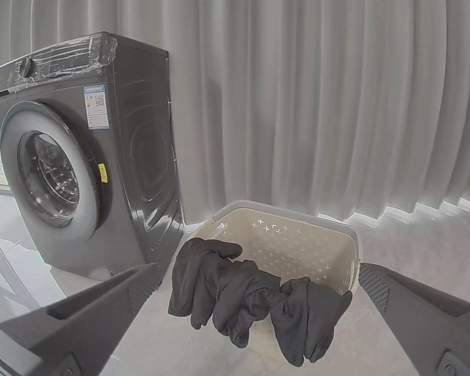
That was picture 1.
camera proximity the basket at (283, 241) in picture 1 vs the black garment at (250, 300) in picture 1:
black garment
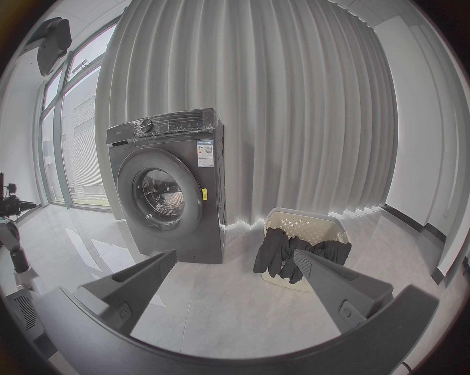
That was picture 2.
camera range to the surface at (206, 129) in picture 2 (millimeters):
462
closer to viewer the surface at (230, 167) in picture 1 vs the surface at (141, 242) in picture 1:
surface at (141, 242) in picture 1
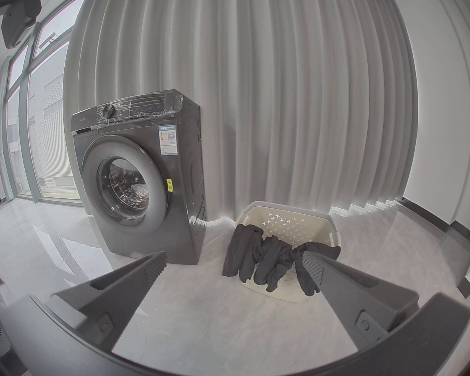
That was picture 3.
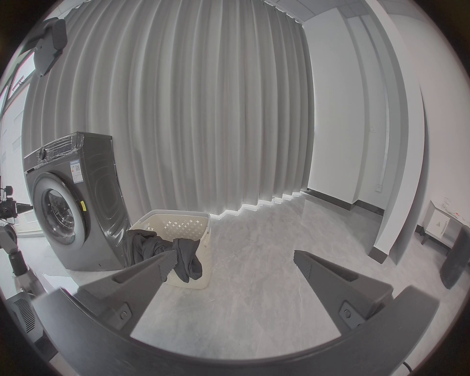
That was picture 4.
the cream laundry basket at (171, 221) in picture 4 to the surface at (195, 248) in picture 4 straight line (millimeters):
355
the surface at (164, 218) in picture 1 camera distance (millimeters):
855
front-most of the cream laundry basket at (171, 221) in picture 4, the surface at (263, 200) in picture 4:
cream laundry basket at (171, 221) in picture 4
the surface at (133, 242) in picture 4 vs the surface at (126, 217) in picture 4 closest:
surface at (133, 242) in picture 4
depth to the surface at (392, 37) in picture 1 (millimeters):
659
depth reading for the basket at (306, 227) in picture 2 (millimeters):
649
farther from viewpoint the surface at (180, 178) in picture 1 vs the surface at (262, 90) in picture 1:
surface at (180, 178) in picture 1
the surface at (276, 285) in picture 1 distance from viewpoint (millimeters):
431
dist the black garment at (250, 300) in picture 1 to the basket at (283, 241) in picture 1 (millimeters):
283
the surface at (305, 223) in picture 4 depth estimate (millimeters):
1118
